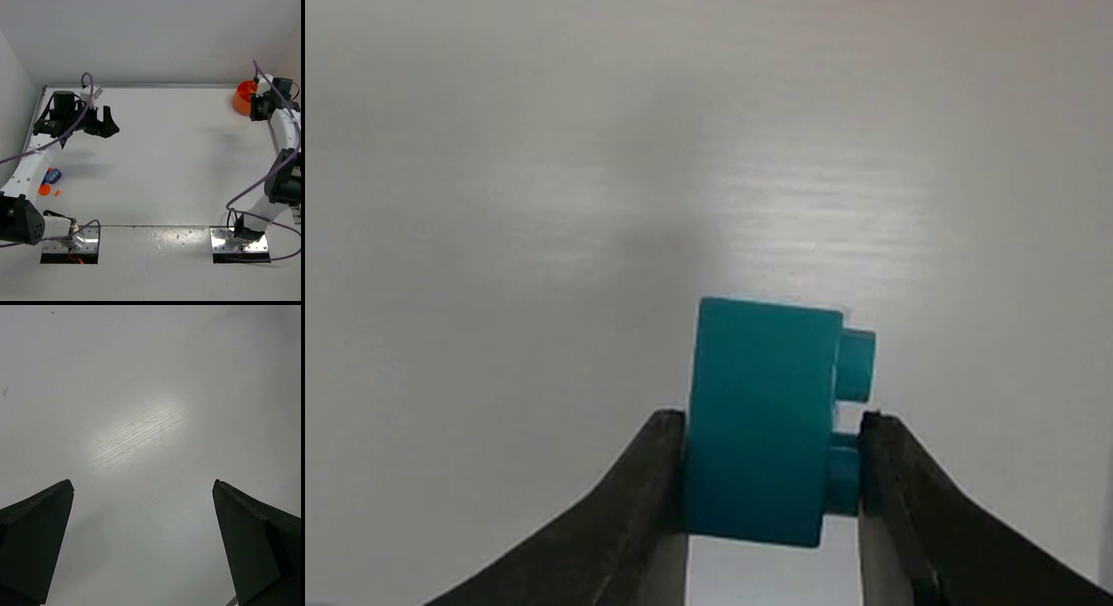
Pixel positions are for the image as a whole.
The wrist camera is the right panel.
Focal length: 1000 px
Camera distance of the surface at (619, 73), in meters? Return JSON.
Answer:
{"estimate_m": 0.302}
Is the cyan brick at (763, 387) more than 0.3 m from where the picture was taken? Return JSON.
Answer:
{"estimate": false}
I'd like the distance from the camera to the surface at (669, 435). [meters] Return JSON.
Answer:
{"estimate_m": 0.129}
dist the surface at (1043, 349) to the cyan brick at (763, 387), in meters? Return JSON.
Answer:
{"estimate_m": 0.210}
